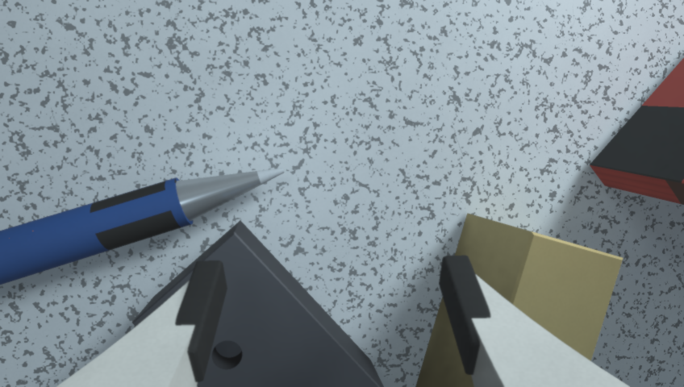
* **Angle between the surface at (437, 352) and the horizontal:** 90 deg
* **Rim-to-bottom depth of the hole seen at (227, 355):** 0.9 centimetres
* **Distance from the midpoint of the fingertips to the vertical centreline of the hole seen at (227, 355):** 4.7 centimetres
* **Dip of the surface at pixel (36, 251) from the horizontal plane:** 7 deg
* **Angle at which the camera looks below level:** 80 deg
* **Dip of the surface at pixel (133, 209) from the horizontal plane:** 18 deg
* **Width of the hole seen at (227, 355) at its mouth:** 1.0 centimetres
